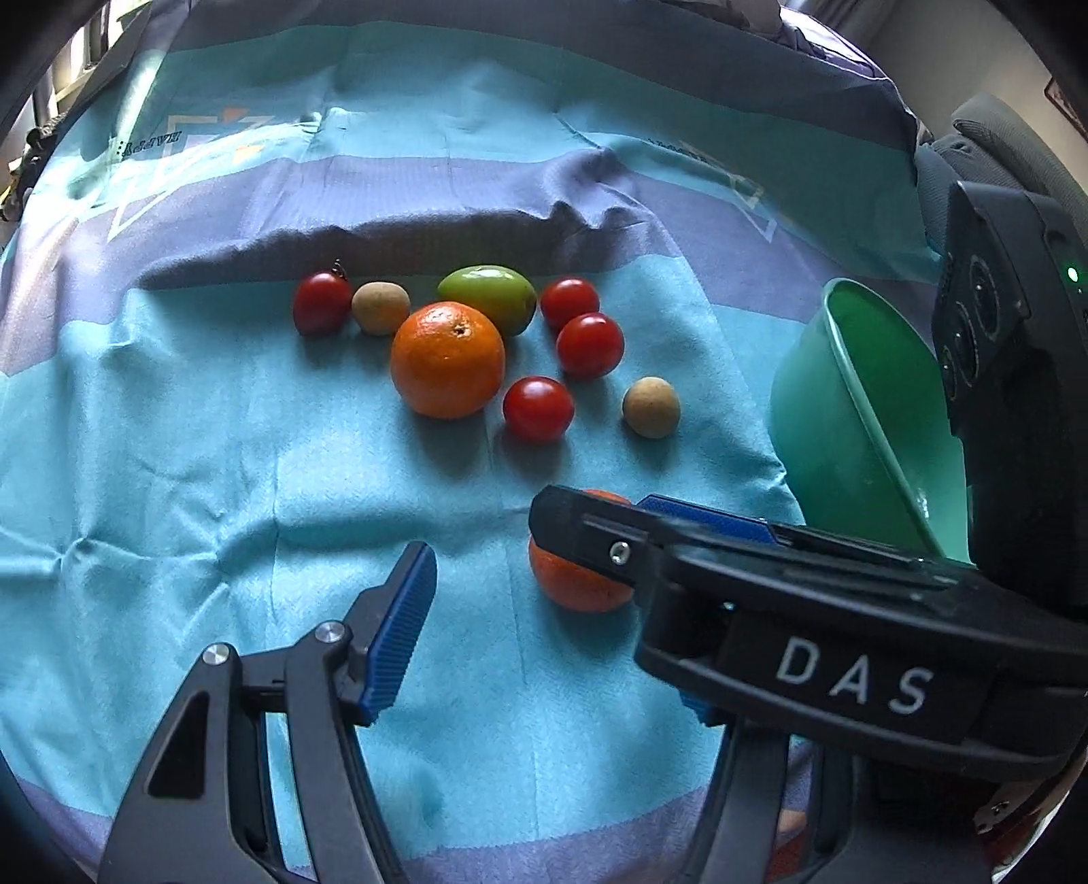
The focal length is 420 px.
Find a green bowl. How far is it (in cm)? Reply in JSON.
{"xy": [867, 446], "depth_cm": 12.8}
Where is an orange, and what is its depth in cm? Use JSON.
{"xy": [447, 357], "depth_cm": 13.9}
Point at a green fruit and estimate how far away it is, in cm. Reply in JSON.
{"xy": [500, 293], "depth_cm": 17.2}
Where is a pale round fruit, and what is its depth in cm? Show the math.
Location: (651, 403)
Endpoints: (651, 377), (651, 438)
Size in pixels = 438 - 377 = 61 px
Physical size ≈ 2.7 cm
Depth = focal length * physical size / size in pixels = 420 * 2.7 / 61 = 18.6 cm
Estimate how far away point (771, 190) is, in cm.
44.0
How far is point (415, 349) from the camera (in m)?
0.139
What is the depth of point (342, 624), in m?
0.077
